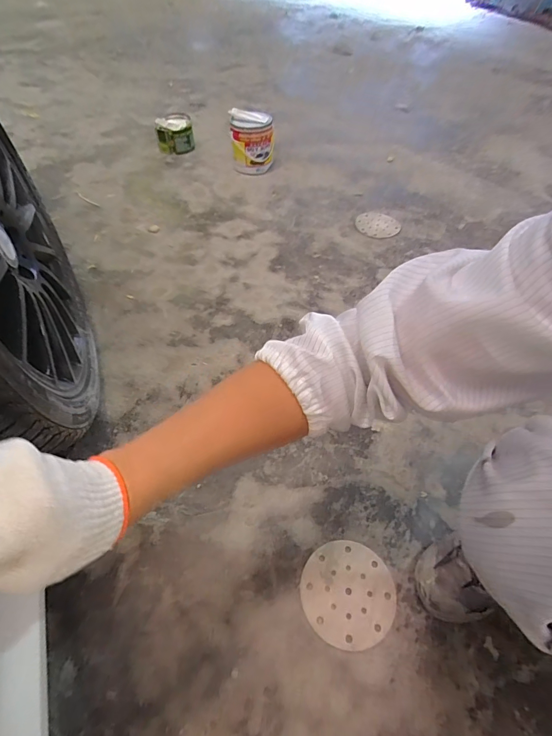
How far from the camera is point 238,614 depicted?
0.568 m

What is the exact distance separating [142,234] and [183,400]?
67.7cm

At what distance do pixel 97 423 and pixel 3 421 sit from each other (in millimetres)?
359

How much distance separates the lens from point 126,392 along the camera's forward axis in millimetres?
819

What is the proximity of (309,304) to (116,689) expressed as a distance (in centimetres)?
84.4

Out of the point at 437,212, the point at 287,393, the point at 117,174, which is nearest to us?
the point at 287,393

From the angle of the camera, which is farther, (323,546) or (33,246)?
(33,246)

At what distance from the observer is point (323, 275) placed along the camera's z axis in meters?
1.079

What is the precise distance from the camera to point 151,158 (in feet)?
5.096

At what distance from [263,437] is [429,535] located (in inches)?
18.63

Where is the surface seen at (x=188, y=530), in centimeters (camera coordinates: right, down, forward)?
(-15.0, 27.6, 63.9)

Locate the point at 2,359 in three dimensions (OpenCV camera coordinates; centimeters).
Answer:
(-30.4, -0.9, 41.6)

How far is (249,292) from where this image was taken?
1038 millimetres

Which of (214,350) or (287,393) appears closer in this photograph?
(287,393)

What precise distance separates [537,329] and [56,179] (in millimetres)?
1627

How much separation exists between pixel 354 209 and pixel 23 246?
1037 mm

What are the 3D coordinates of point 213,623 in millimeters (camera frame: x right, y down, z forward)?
(-93, 382, 559)

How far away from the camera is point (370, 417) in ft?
1.140

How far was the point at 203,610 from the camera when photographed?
56.9cm

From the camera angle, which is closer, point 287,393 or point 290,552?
point 287,393

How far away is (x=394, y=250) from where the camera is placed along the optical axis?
1.185m

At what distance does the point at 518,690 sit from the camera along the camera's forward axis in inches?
20.08

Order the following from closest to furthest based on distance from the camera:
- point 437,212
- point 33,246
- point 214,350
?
point 33,246 → point 214,350 → point 437,212
